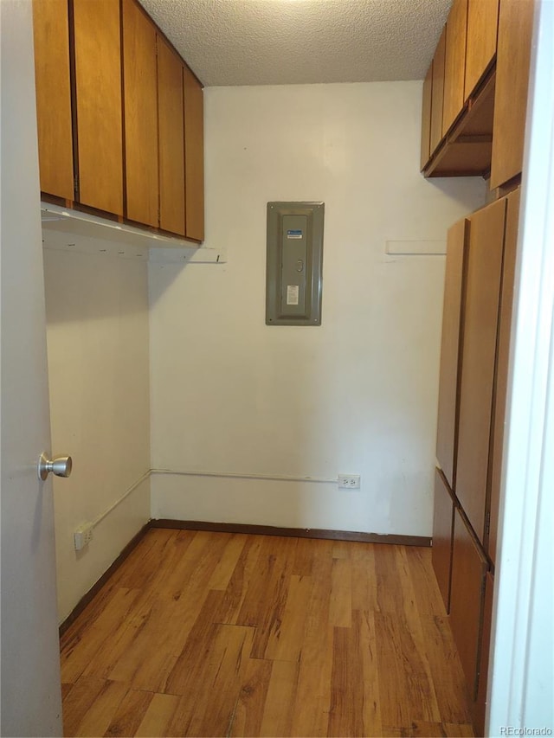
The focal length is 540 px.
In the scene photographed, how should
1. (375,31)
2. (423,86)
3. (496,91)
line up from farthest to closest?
(423,86) > (375,31) > (496,91)

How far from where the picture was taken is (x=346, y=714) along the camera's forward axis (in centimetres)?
181

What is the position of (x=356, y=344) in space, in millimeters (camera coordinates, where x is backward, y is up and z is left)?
(-2967, 134, -438)

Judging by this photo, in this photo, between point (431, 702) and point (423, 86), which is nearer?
point (431, 702)

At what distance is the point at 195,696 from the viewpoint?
1873mm

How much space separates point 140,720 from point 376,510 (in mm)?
1689

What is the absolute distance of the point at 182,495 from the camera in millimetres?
3215

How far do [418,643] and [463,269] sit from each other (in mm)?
1498

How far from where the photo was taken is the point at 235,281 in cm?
301

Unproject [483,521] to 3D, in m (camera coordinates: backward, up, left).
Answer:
(-1.51, -0.43, -0.58)

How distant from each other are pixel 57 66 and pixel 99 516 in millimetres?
1866

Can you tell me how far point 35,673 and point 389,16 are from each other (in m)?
2.45

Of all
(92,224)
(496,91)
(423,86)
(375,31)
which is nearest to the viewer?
(496,91)

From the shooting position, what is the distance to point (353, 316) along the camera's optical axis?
295 centimetres

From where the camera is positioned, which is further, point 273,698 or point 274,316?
point 274,316

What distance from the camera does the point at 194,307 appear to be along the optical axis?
306 centimetres

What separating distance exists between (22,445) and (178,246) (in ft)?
6.57

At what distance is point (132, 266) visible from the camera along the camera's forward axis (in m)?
2.84

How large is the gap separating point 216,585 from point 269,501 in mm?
669

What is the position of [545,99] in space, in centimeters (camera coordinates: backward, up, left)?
(-72, 36, -36)

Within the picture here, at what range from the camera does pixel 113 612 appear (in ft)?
7.73

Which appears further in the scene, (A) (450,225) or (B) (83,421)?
(A) (450,225)

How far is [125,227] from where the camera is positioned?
6.70ft
